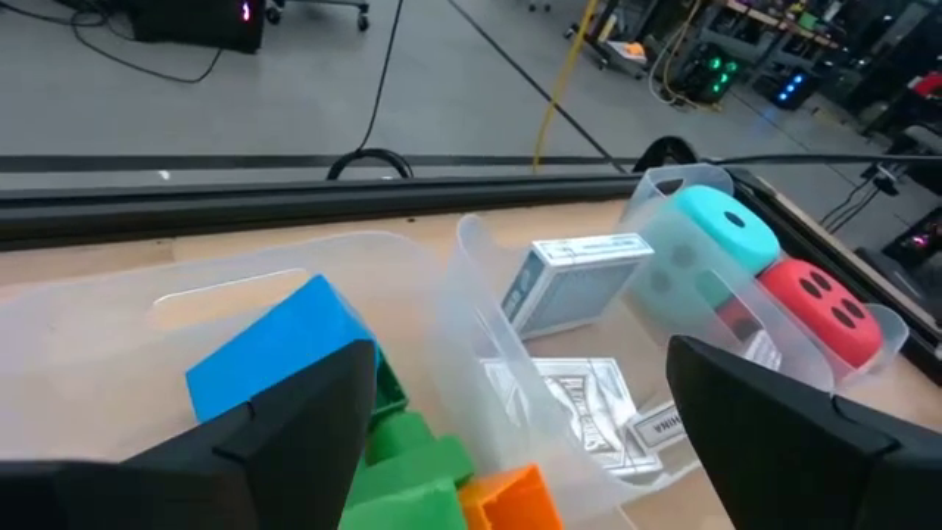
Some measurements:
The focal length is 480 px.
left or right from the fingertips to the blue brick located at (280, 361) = left
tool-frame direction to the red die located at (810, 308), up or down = down
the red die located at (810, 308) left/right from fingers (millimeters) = 200 to the right
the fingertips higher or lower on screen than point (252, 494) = higher
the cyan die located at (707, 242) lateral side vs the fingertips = right
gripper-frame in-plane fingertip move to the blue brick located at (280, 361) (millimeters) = 80 to the left, then 34 down
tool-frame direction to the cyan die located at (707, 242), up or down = down
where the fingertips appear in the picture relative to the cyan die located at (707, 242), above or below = below
